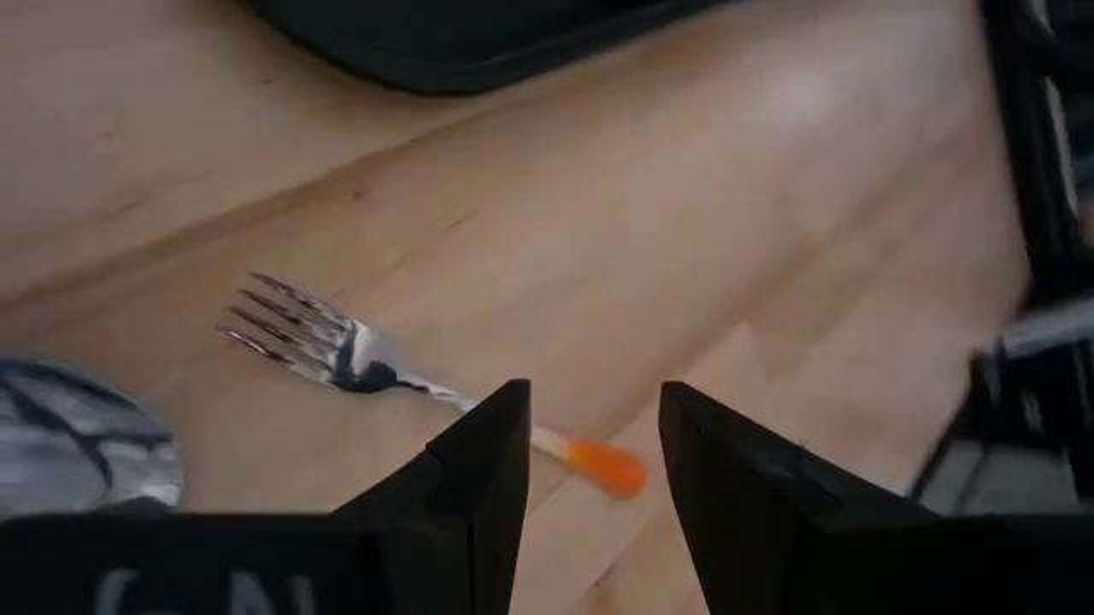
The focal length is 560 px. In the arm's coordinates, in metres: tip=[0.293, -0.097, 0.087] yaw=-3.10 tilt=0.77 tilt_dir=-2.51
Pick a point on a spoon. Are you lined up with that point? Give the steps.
Spoon: pixel (70, 439)
Where the gripper would land if lowered straight down: (401, 381)
Gap right in the image ~ -0.083 m
Gap up in the image ~ -0.010 m
Image right, in the arm's axes = (cos(yaw), sin(yaw)) = (cos(-3.10), sin(-3.10)) = (-0.999, -0.042)
Image up, in the arm's axes = (-sin(yaw), cos(yaw)) = (0.042, -0.999)
Move = gap right * image right + gap up * image up = -0.083 * (-0.999, -0.042) + (-0.010) * (0.042, -0.999) = (0.082, 0.013) m
Target = tip + move = (0.293, -0.097) + (0.082, 0.013) = (0.375, -0.084) m
Distance to move = sqrt(0.082**2 + 0.013**2) = 0.083 m
Lined up (within 0.02 m)? 0.083 >= 0.02, so no
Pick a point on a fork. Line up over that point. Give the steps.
Fork: pixel (342, 356)
Where the gripper would land if lowered straight down: (401, 381)
Gap right in the image ~ -0.020 m
Gap up in the image ~ 0.009 m
Image right, in the arm's axes = (cos(yaw), sin(yaw)) = (cos(-3.10), sin(-3.10)) = (-0.999, -0.042)
Image up, in the arm's axes = (-sin(yaw), cos(yaw)) = (0.042, -0.999)
Move = gap right * image right + gap up * image up = -0.020 * (-0.999, -0.042) + 0.009 * (0.042, -0.999) = (0.020, -0.008) m
Target = tip + move = (0.293, -0.097) + (0.020, -0.008) = (0.313, -0.105) m
Distance to move = sqrt(0.020**2 + (-0.008)**2) = 0.022 m
Lined up to begin with (within 0.02 m)? 0.022 >= 0.02, so no
